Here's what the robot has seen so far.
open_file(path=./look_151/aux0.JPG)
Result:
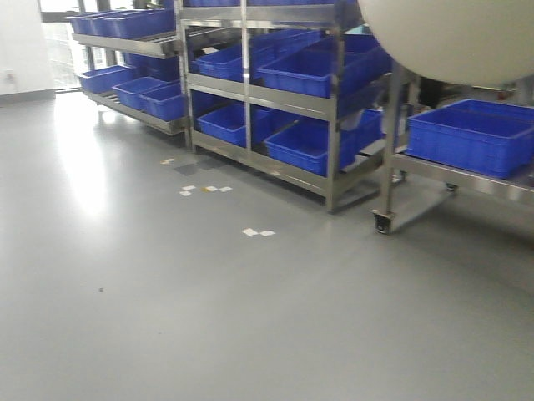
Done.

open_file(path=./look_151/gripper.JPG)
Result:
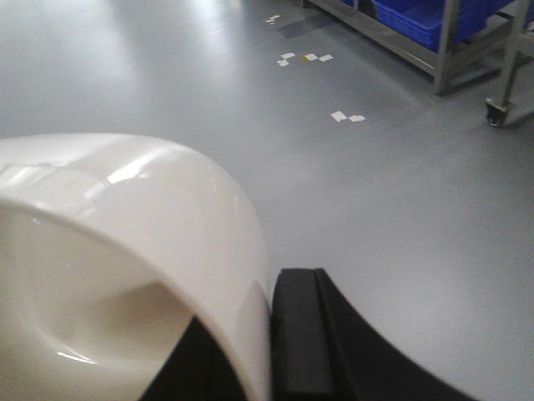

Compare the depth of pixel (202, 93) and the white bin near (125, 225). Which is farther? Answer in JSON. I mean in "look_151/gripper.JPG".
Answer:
{"answer": "pixel (202, 93)"}
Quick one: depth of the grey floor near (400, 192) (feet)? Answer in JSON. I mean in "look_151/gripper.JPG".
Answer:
{"answer_ft": 4.6}
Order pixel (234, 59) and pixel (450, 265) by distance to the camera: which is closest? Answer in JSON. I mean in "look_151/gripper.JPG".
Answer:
{"answer": "pixel (450, 265)"}
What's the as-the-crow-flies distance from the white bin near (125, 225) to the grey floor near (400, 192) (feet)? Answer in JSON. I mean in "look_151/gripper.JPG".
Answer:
{"answer_ft": 4.6}
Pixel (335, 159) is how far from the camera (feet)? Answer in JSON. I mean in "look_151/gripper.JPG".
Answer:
{"answer_ft": 5.2}
